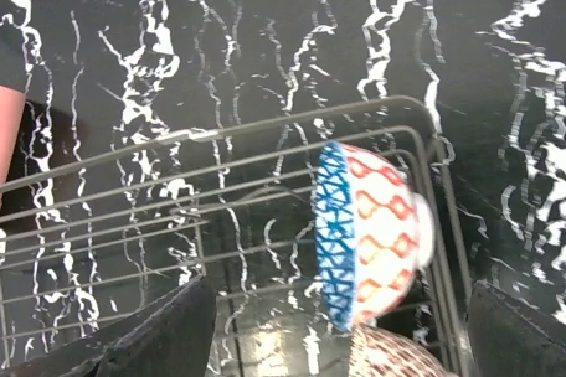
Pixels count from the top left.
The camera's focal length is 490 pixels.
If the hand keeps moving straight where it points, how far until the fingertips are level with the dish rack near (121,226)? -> around 19.7 cm
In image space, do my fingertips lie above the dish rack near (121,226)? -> no
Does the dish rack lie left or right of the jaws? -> left
